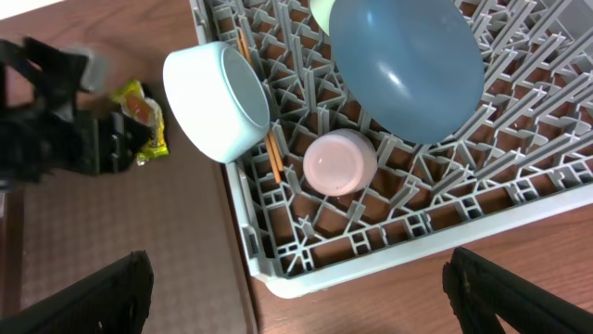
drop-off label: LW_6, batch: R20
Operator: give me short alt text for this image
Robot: Overhead wrist-camera view of a dish rack with a few pieces of tableware on a wooden surface.
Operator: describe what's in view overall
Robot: A pale grey dish rack sits on a wooden surface, holding a dark blue bowl, a pale bowl or cup, a small pink round item and some thin wooden sticks. To the left there's a dark mat, a yellow-green item and a blurry black object. Black gripper fingers show at the bottom corners.
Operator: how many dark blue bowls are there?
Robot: Just one
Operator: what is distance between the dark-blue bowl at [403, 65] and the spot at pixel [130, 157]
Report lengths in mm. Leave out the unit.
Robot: 317
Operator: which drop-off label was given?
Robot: The drop-off label is LW_6.
